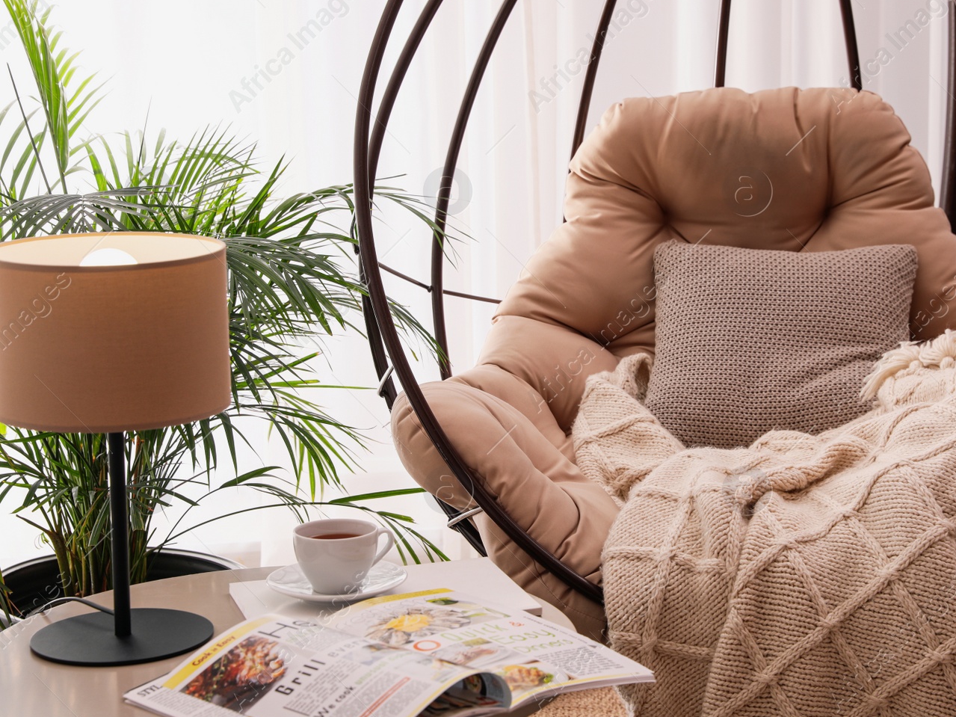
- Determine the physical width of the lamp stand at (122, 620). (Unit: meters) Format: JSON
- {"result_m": 0.16}
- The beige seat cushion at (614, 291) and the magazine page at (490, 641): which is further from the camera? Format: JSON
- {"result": "beige seat cushion"}
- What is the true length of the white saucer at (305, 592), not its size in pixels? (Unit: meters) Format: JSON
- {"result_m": 0.14}
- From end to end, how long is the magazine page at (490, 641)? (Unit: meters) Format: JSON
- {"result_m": 0.29}
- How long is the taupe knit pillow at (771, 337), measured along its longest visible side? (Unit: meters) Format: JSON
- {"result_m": 0.39}
